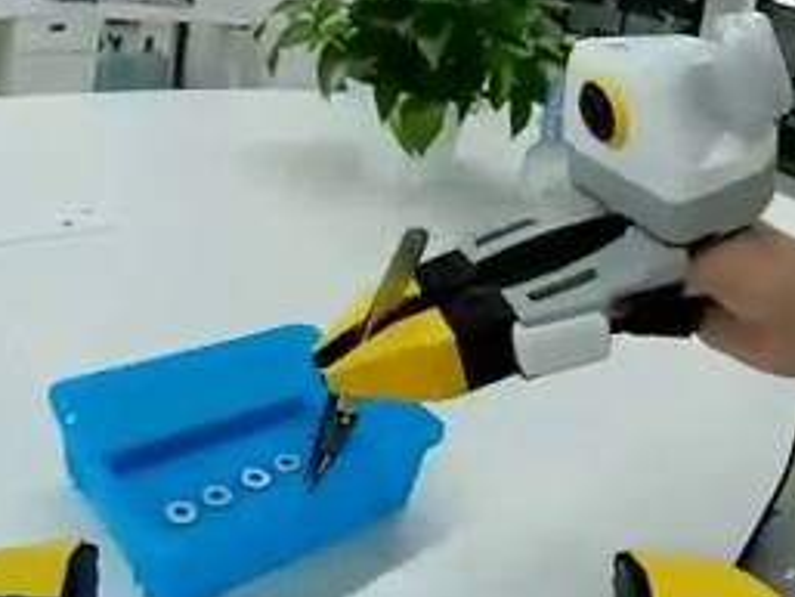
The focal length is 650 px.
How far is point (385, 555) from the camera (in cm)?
29.7
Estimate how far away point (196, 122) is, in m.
0.997
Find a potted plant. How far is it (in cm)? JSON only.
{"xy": [440, 38], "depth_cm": 70.5}
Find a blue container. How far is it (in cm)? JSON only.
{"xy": [187, 440], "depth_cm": 34.0}
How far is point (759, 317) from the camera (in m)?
0.213
